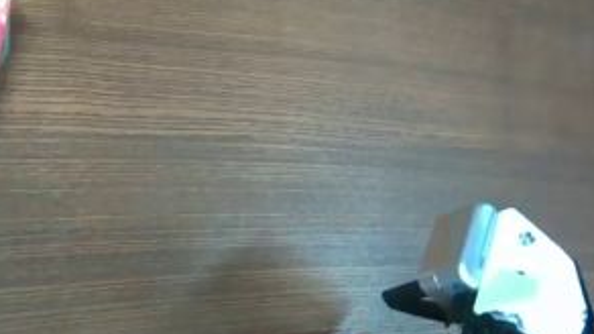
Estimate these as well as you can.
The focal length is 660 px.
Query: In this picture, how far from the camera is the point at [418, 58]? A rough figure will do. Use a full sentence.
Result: Looking through the camera, the point at [418, 58] is about 19 in away.
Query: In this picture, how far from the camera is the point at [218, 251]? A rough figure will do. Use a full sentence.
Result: Looking through the camera, the point at [218, 251] is about 15 in away.
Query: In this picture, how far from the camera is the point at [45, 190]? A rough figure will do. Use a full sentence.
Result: Looking through the camera, the point at [45, 190] is about 13 in away.
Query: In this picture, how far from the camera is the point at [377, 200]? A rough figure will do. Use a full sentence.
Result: Looking through the camera, the point at [377, 200] is about 18 in away.
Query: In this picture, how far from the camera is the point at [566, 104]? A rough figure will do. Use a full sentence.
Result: Looking through the camera, the point at [566, 104] is about 23 in away.
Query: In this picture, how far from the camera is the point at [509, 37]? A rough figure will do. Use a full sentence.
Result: Looking through the camera, the point at [509, 37] is about 21 in away.
